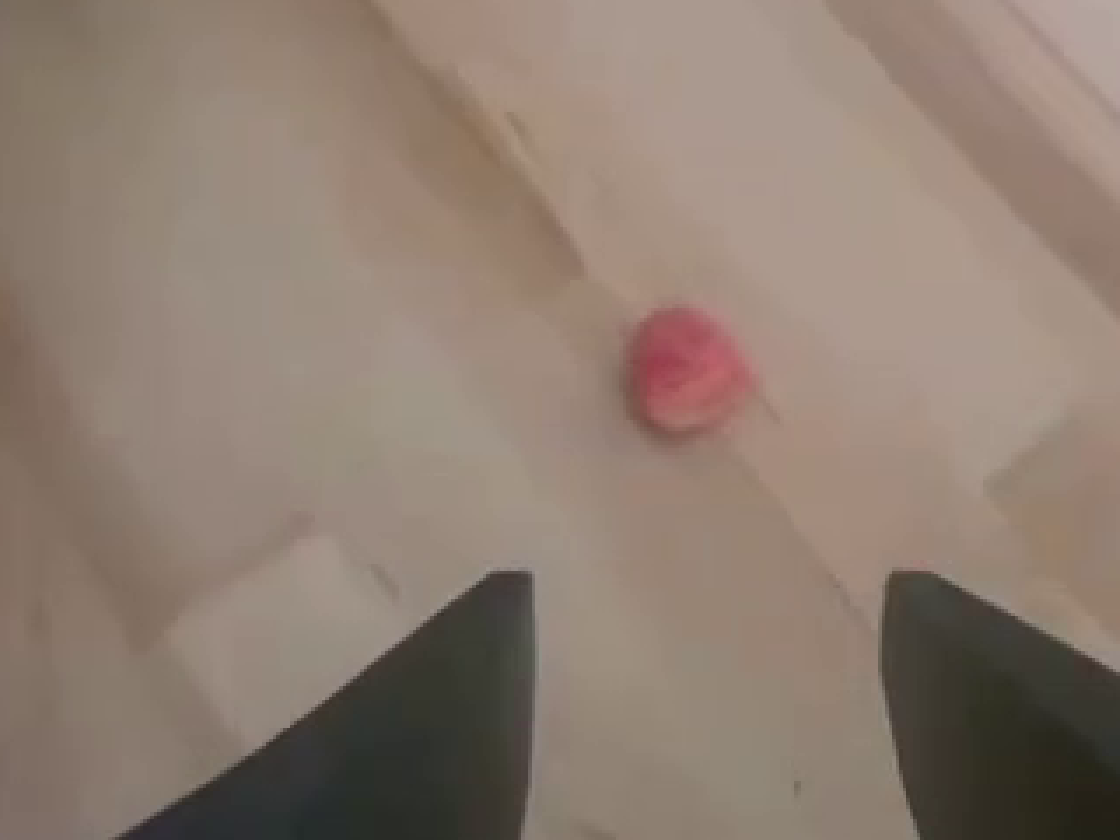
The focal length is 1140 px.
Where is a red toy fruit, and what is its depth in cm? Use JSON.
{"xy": [691, 386], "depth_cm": 26.9}
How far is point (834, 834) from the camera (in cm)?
25.1
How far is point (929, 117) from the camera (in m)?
0.327
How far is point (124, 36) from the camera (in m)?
0.308
